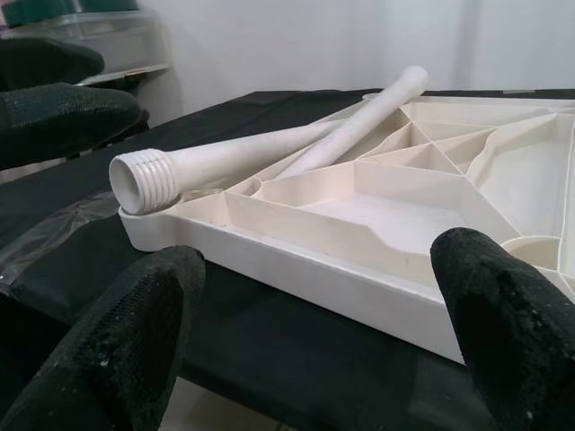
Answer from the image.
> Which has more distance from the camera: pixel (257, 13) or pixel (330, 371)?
pixel (257, 13)
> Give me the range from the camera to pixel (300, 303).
221 millimeters
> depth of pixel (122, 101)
141 millimeters
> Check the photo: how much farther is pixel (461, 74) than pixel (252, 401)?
595 millimeters
